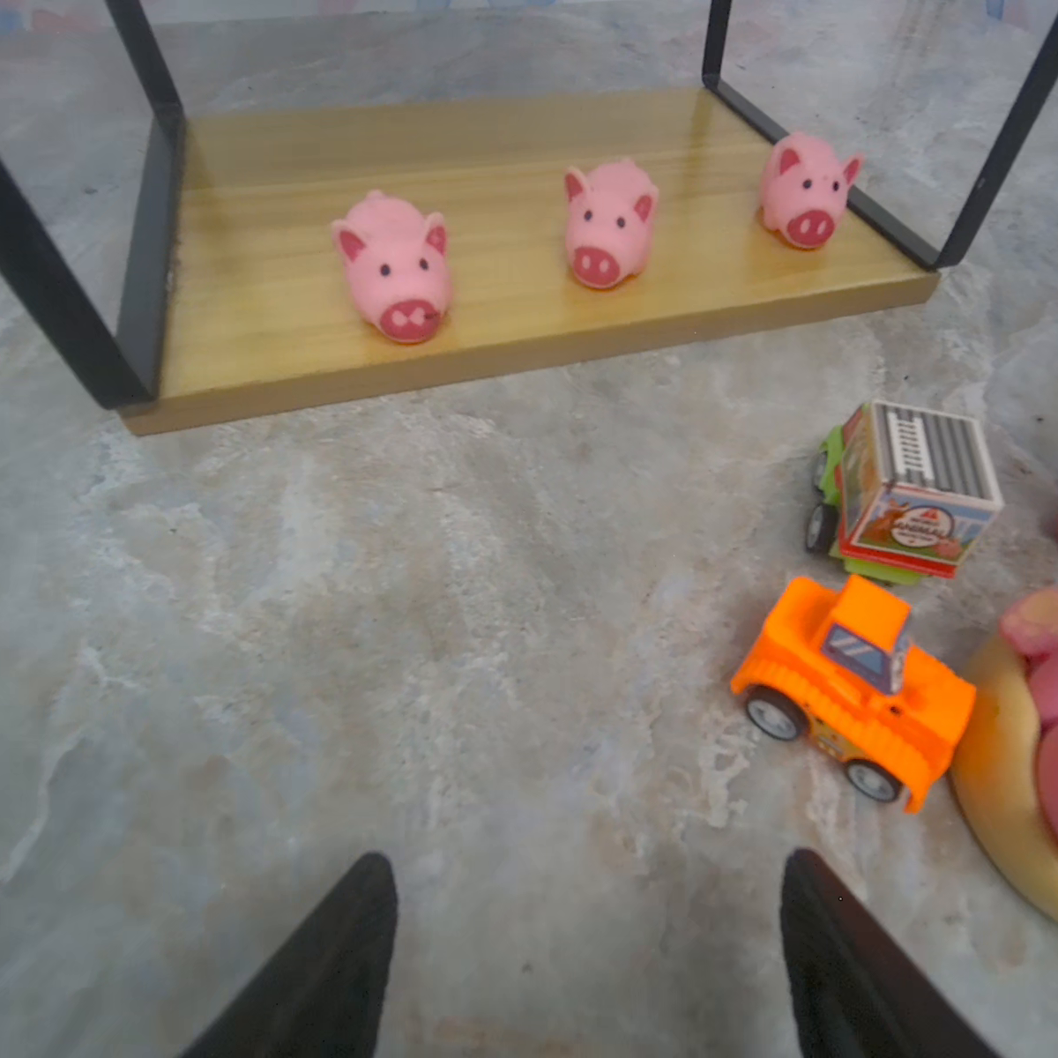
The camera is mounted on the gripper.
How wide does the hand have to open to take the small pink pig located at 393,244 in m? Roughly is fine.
About 0.03 metres.
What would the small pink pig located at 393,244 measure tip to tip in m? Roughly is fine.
About 0.05 metres.
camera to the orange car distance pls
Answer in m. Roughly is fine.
About 0.12 metres.
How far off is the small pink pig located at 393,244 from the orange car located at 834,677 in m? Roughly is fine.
About 0.16 metres.
